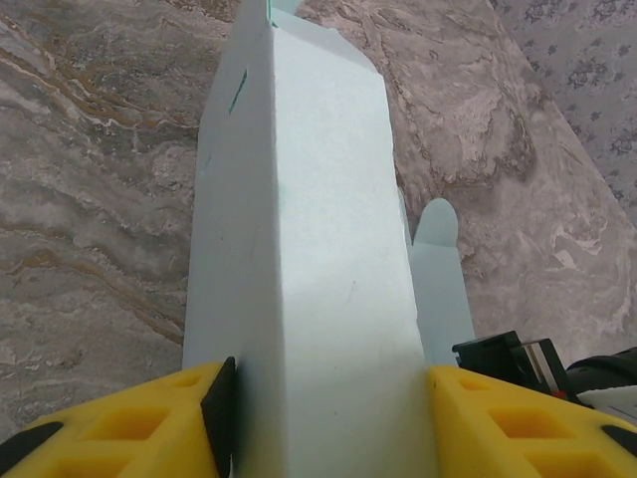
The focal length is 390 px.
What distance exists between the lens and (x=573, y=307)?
1.145 feet

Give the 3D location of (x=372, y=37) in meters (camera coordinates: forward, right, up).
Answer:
(0.327, 0.042, 0.171)

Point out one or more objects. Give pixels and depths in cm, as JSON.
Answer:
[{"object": "light turquoise thin-card paper box", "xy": [299, 200], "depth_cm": 8.8}]

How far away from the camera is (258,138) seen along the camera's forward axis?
0.330 feet

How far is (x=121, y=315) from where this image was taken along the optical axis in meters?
0.150

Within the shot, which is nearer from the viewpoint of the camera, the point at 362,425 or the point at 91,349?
the point at 362,425

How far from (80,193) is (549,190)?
1.396 feet

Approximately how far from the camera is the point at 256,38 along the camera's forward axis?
114 millimetres

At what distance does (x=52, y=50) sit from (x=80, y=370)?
141 millimetres

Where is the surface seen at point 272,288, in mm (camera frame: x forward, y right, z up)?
(80, -10, -10)

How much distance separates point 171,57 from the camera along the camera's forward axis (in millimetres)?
207

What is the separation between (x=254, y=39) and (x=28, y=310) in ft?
0.392

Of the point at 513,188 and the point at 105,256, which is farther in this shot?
the point at 513,188

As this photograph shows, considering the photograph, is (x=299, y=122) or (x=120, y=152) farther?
(x=120, y=152)

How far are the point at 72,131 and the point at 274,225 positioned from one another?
0.438 feet

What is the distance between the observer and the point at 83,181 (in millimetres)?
160

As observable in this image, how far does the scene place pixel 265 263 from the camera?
0.085m

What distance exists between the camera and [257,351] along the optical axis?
0.083 metres
